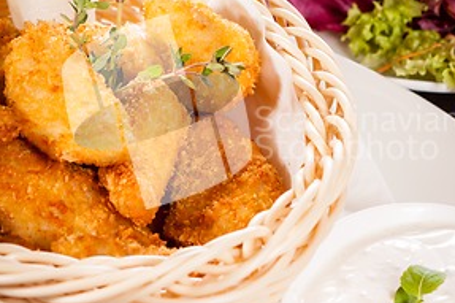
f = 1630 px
By my estimate, the breaded chicken nugget near (62, 99) is 52.2 centimeters from the camera.
The straight-line distance between the spot at (400, 159) and the breaded chicken nugget near (62, 99) is 15.1 centimeters.
Between the spot at (400, 159) and the spot at (282, 262), the more distant from the lens is the spot at (400, 159).
The actual distance between the spot at (183, 148) and the spot at (282, 262) is close to 6.4 centimeters.
The distance from the camera to the spot at (141, 270) is 47.6 centimeters.
